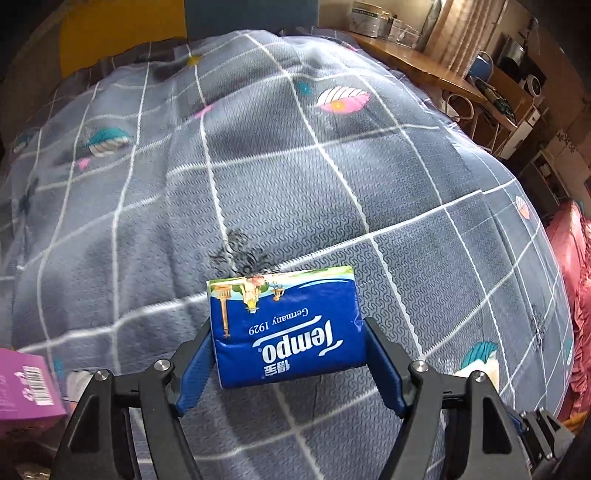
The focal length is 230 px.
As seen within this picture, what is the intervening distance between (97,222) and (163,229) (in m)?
0.09

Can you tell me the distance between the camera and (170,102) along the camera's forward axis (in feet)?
0.80

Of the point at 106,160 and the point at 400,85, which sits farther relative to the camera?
the point at 400,85

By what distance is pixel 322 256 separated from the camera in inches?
6.37

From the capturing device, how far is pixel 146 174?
19.0 centimetres

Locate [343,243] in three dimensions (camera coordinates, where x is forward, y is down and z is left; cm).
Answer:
(16.8, -1.0, -4.0)

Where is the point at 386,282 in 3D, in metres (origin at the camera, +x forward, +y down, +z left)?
(0.160, 0.019, -0.073)

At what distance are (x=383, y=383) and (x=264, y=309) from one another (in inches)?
2.32

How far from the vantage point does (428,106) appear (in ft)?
1.34

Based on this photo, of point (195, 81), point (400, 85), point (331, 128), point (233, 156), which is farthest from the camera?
point (400, 85)

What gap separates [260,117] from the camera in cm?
19.3

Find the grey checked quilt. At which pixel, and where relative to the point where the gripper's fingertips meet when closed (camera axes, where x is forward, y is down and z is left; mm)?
[258, 177], offset (51, -102, 26)

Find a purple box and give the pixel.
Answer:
[26,391]

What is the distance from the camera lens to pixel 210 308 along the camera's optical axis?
9.5 cm

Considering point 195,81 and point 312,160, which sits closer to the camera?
point 312,160

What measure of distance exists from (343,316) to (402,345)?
0.08 meters

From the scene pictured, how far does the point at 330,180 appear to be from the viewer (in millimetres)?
185

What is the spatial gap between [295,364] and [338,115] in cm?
23.8

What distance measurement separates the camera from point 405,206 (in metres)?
0.19
